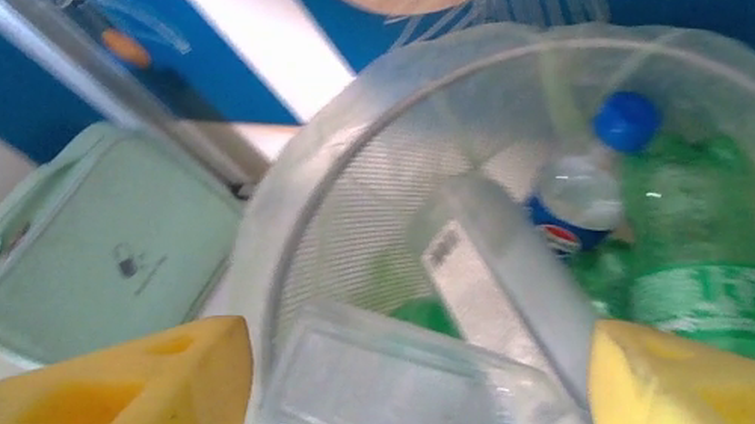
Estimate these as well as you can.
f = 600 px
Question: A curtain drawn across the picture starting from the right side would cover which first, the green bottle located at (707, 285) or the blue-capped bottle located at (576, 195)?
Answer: the green bottle

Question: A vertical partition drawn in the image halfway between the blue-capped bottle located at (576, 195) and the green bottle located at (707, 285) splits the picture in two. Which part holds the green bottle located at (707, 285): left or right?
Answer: right

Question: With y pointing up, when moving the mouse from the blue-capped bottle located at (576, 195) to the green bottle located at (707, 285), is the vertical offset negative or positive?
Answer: negative

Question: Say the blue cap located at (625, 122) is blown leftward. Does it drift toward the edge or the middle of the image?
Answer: the middle

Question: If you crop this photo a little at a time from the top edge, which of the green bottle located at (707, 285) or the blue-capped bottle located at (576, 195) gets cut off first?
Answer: the blue-capped bottle

